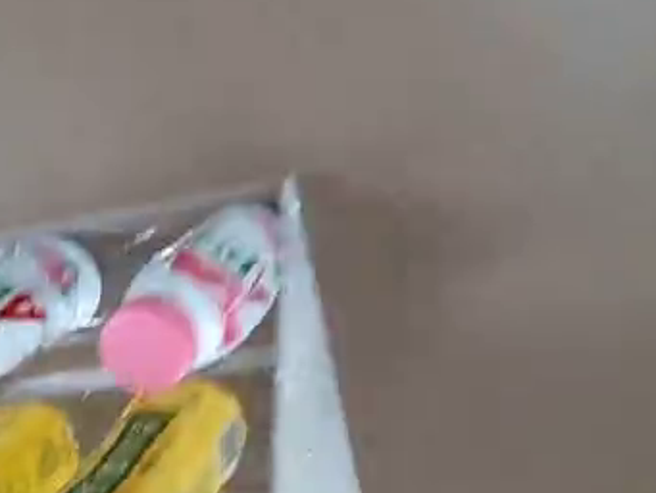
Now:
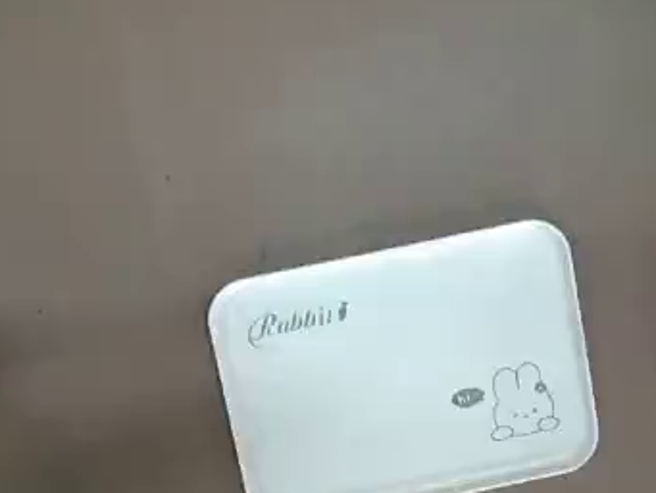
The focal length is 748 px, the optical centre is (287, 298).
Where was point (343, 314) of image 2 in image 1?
out of view
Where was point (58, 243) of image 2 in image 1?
[547, 107]
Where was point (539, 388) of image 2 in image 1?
out of view
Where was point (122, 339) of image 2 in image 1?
[622, 245]
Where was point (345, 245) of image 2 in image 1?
out of view
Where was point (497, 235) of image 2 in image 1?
out of view
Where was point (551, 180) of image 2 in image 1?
out of view
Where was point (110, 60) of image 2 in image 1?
out of view
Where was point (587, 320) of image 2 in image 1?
out of view
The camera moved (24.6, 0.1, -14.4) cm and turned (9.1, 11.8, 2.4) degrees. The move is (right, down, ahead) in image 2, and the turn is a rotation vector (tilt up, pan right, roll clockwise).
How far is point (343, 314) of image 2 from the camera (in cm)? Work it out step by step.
Match in image 1: out of view, so can't triangulate
Depth by eye ≈ 62.6 cm
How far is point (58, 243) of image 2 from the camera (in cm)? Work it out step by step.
Match in image 1: (547, 107)
Lens distortion: small
With the camera's turn undone = (547, 107) rotated by (-9.1, -11.8, -2.4) degrees = (374, 229)
Disparity in x = 374 - 58 = 316 px
Pixels from centre = 374 - 287 = 87 px
Depth = (focal length × move right - pixels from centre × move ahead) / disparity = (748 × 24.6 - 87 × (-14.4)) / 316 = (18400.8 - (-1252.8)) / 316 = 19653.6 / 316 = 62.2 cm
